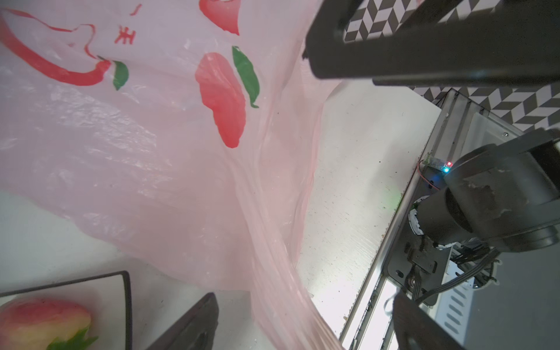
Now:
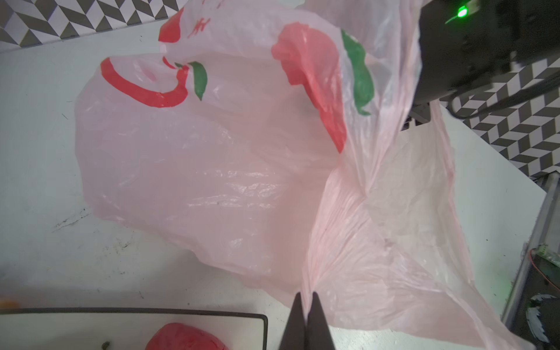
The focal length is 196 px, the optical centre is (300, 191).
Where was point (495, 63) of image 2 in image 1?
moved
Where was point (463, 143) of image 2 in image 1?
hidden
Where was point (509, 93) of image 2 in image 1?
[399, 17]
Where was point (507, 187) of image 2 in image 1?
[403, 111]
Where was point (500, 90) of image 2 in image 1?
[392, 16]
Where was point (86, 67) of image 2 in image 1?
out of view
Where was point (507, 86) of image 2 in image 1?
[396, 11]
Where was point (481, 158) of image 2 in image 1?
[379, 87]
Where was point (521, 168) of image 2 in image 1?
[424, 94]
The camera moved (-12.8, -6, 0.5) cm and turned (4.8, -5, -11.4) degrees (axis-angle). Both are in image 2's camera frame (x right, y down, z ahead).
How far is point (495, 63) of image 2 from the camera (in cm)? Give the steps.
Match in image 1: it moved, so can't triangulate
Depth by eye ~ 10.7 cm
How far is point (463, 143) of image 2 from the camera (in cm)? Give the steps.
Match in image 1: hidden, so can't triangulate
Depth by eye ~ 39.2 cm
